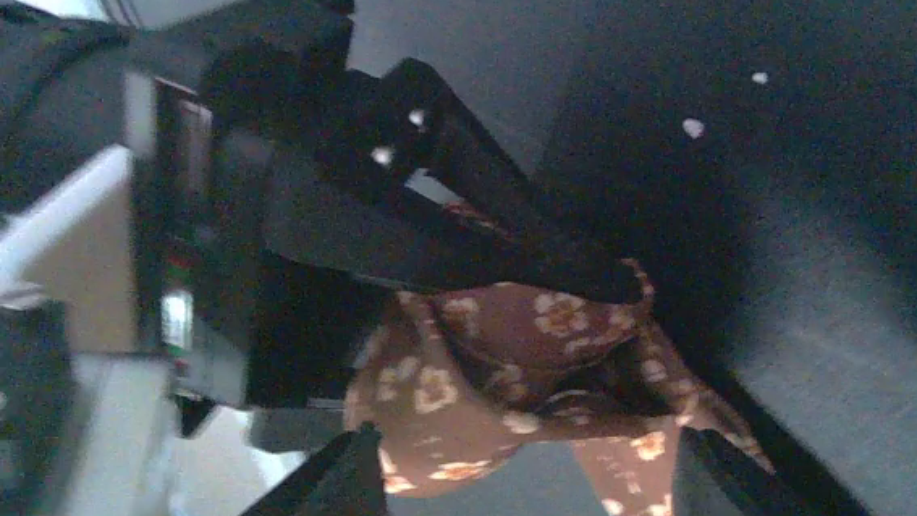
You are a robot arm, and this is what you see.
- my fingertips and the cloth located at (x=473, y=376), less than 10 mm apart?
[A] No
[B] Yes
- A
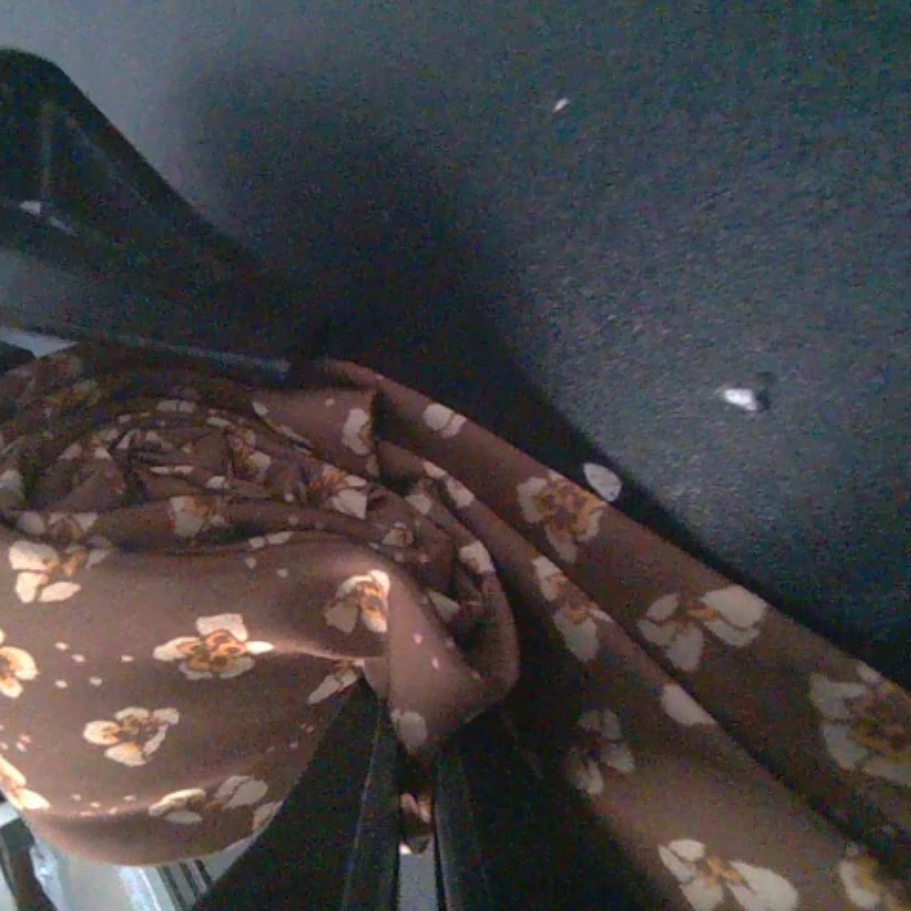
- my fingertips and the cloth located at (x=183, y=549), less than 95 mm apart?
[A] No
[B] Yes
- B
